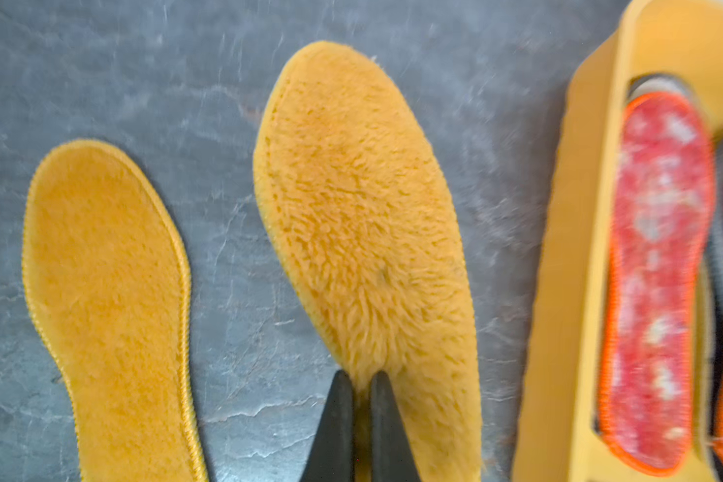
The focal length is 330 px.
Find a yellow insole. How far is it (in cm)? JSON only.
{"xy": [107, 274], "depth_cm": 18.0}
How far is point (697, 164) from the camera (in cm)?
21.9
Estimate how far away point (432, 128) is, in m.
0.232
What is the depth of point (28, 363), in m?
0.171
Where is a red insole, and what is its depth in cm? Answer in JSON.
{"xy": [665, 163], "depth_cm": 21.9}
